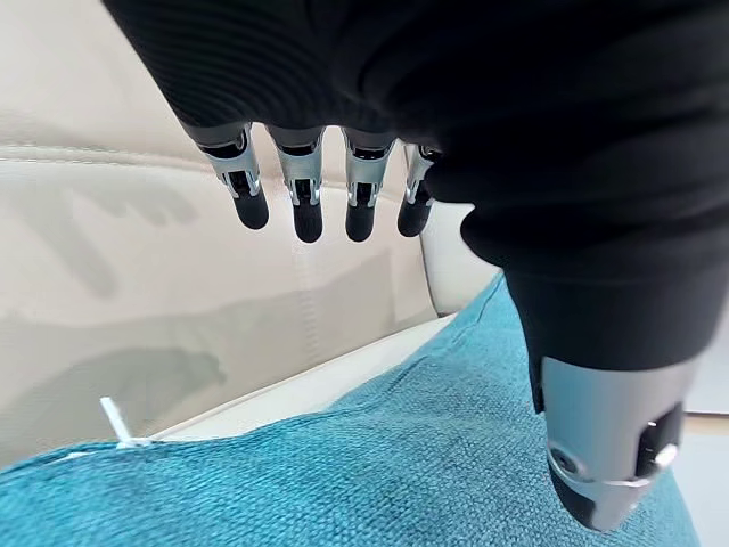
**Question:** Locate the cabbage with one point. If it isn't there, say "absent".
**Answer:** absent

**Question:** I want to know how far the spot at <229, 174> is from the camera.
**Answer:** 5.3 inches.

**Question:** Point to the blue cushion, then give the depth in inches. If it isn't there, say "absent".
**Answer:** <398, 468>, 4.3 inches

